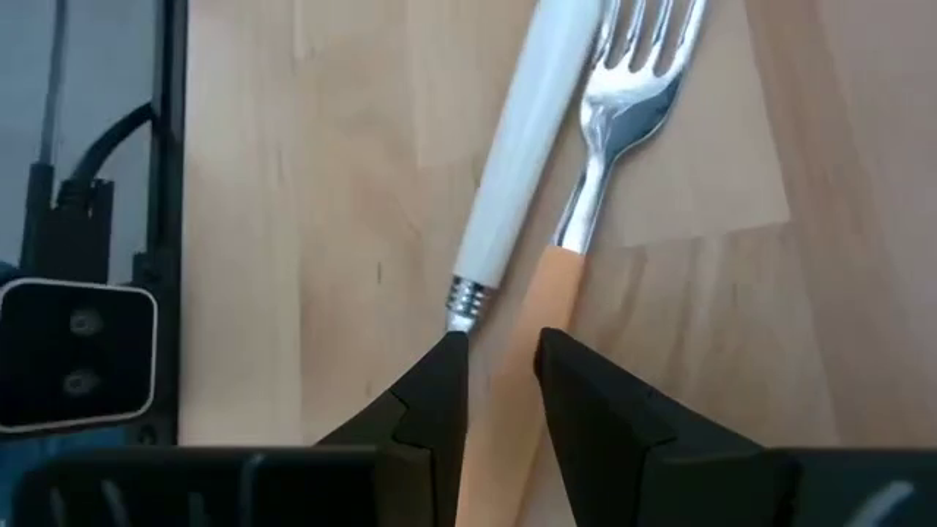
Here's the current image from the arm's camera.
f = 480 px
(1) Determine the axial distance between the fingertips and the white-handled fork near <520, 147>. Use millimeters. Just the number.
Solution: 21
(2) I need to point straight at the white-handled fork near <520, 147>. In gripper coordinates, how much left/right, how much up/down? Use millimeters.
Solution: 3 to the right and 42 up
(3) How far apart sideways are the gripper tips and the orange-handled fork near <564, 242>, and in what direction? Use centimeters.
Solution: 1.3 to the right
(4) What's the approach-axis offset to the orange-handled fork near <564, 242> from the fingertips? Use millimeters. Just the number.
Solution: 12
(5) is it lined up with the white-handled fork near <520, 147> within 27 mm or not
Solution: No.
